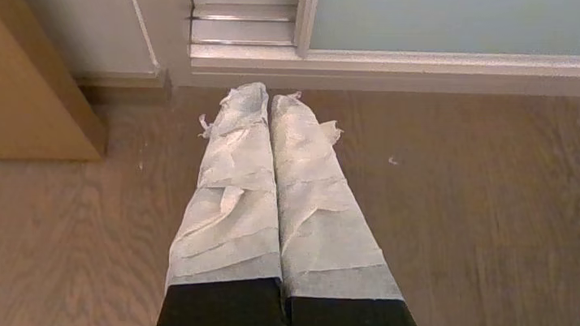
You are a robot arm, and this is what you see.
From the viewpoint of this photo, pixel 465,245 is 29 in away.
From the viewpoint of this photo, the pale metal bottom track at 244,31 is 29 in away.
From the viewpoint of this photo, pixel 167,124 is 30 in away.
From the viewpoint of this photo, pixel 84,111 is 25 in away.
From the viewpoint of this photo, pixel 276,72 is 30 in away.
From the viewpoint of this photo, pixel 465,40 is 29 in away.
